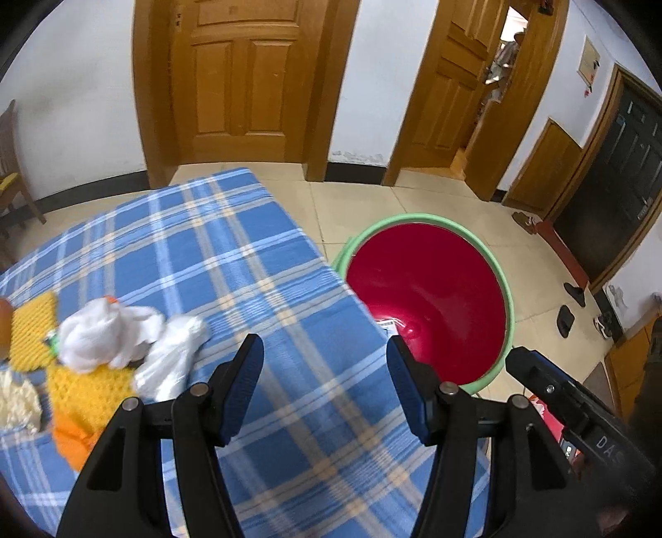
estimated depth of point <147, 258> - 213 millimeters.
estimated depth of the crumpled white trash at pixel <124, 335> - 119 millimeters.
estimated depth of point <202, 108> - 1043 millimeters.
